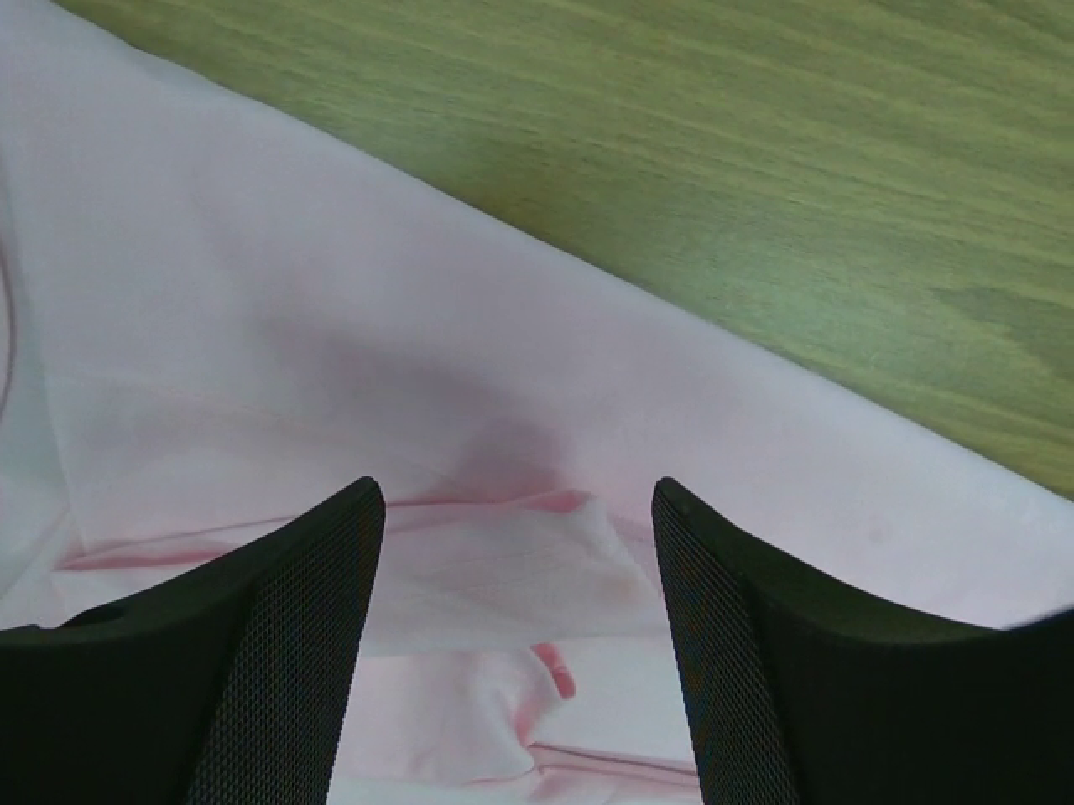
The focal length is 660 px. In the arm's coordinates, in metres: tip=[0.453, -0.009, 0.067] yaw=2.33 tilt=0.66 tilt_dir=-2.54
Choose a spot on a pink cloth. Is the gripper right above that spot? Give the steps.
Pink cloth: at (259, 319)
Going straight down, the gripper lands at: (500, 439)
Gap right in the picture ≈ -0.065 m
Gap up in the picture ≈ 0.037 m
Picture right, in the arm's axes = (cos(yaw), sin(yaw)) = (cos(2.33), sin(2.33)) = (-0.688, 0.725)
Picture up, in the arm's axes = (-sin(yaw), cos(yaw)) = (-0.725, -0.688)
Move = gap right × picture right + gap up × picture up = -0.065 × (-0.688, 0.725) + 0.037 × (-0.725, -0.688) = (0.018, -0.073) m
Goal = tip + move = (0.453, -0.009) + (0.018, -0.073) = (0.471, -0.082) m
Distance to move = √(0.018² + (-0.073)²) = 0.075 m
Lined up (within 0.02 m)? 0.075 ≥ 0.02, so no
